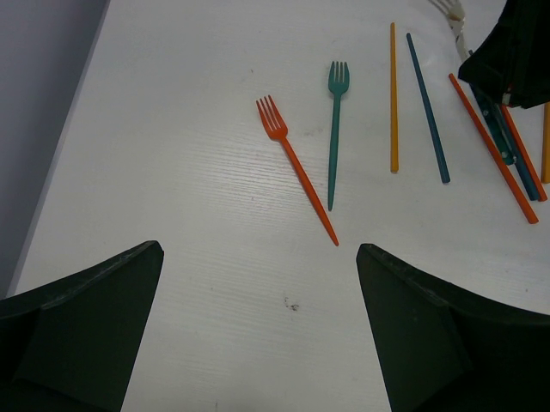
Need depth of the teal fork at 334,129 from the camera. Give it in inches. 14.5 in.
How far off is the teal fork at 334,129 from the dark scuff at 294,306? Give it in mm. 194 mm.
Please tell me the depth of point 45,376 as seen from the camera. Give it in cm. 7.5 cm.
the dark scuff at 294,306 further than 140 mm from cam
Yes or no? Yes.
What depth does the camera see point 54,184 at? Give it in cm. 36.5 cm.
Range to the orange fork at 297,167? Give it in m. 0.355 m.
